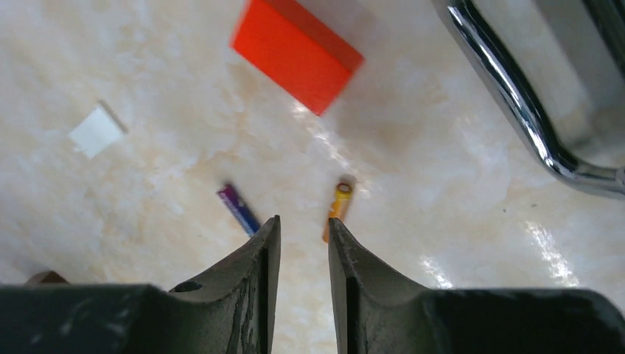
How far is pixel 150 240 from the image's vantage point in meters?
0.298

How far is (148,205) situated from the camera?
0.268 meters

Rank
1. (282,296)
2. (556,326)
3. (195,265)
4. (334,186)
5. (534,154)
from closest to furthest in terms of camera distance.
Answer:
(556,326) < (534,154) < (334,186) < (282,296) < (195,265)

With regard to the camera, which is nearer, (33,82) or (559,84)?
(559,84)

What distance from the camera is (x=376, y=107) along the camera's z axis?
0.155m

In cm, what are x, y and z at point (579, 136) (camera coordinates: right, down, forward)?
(11.0, -1.7, 13.0)

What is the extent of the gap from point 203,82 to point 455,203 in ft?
0.508

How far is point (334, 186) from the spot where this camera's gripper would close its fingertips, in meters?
0.047

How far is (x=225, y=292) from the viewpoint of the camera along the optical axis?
2.58 inches

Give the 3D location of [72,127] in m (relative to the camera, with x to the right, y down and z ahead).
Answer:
(-0.189, -0.040, 0.247)

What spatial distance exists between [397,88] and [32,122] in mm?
296

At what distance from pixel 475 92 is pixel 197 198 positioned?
0.643ft

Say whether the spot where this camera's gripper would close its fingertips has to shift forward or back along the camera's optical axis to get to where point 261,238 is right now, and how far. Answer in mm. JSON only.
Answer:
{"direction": "back", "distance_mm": 36}

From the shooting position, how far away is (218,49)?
0.167 metres

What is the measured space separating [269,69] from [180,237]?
19.7 centimetres

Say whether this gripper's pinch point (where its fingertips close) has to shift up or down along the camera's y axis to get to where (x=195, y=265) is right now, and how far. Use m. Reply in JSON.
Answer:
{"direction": "down", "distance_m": 0.060}

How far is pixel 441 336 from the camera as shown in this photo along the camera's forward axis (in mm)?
34

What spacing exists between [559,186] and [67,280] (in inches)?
21.89

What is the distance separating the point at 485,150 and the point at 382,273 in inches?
3.80

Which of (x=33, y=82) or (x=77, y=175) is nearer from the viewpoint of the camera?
(x=33, y=82)

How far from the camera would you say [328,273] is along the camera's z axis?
23.5 centimetres

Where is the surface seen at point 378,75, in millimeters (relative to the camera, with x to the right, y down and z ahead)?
(30, -48, 146)

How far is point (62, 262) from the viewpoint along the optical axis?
407 millimetres

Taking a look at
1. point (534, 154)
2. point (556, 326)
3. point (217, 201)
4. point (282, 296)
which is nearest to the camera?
point (556, 326)

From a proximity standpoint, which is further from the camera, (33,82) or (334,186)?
(33,82)

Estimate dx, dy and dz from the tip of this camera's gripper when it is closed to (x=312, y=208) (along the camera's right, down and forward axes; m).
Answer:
(0.004, -0.002, 0.056)

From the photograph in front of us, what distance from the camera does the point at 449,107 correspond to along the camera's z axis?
0.143m
